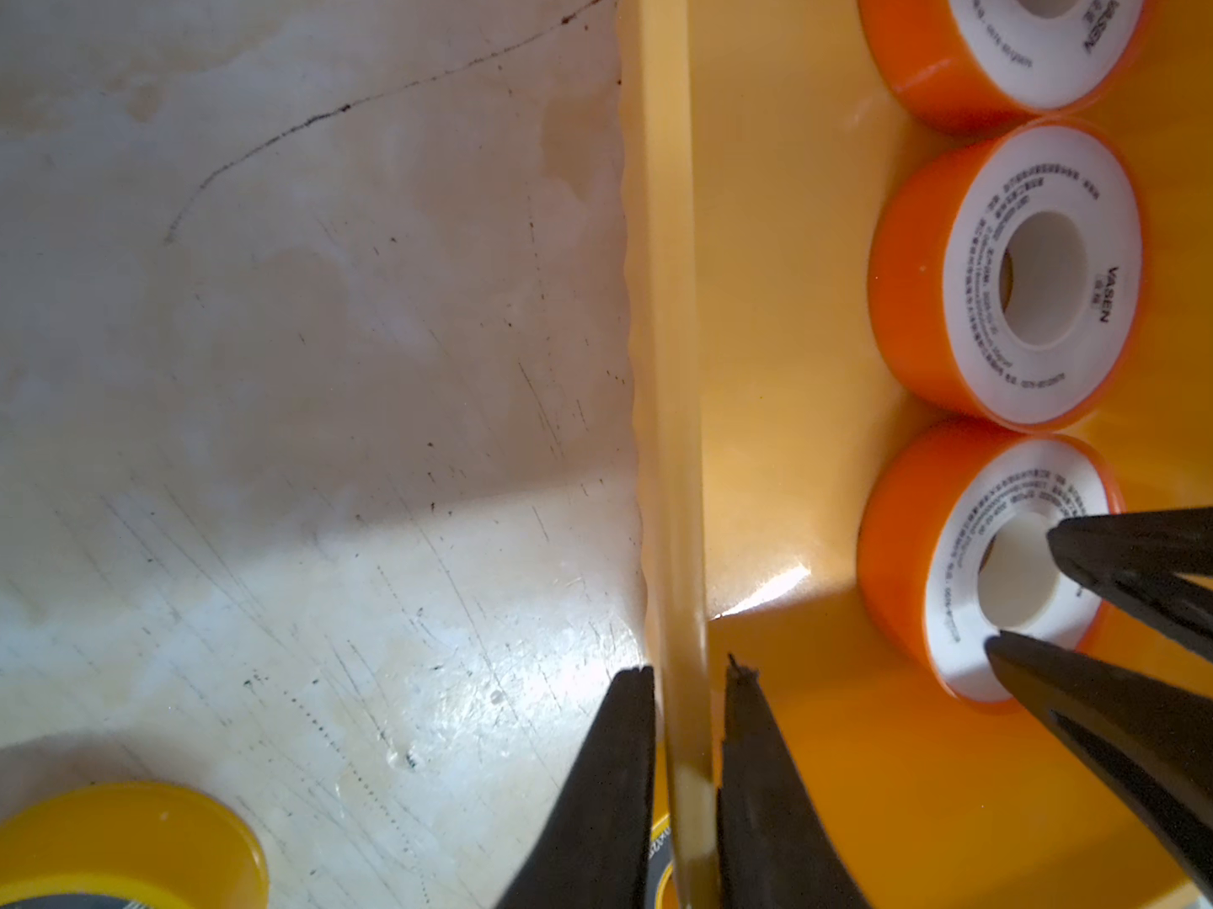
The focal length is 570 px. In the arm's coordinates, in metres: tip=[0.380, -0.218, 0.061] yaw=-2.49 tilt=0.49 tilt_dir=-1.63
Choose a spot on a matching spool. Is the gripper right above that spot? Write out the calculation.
Matching spool: pixel (959, 577)
Going straight down, the gripper lands at: (614, 592)
Error right in the picture ~ 0.087 m
Error up in the picture ~ -0.002 m
Picture right, in the arm's axes = (cos(yaw), sin(yaw)) = (cos(-2.49), sin(-2.49)) = (-0.795, -0.606)
Picture up, in the arm's axes = (-sin(yaw), cos(yaw)) = (0.606, -0.795)
Move = error right * picture right + error up * picture up = 0.087 * (-0.795, -0.606) + (-0.002) * (0.606, -0.795) = (-0.070, -0.051) m
Target = tip + move = (0.380, -0.218) + (-0.070, -0.051) = (0.310, -0.269) m
Length of the move = sqrt((-0.070)**2 + (-0.051)**2) = 0.087 m
Lined up (within 0.02 m)? 0.087 >= 0.02, so no
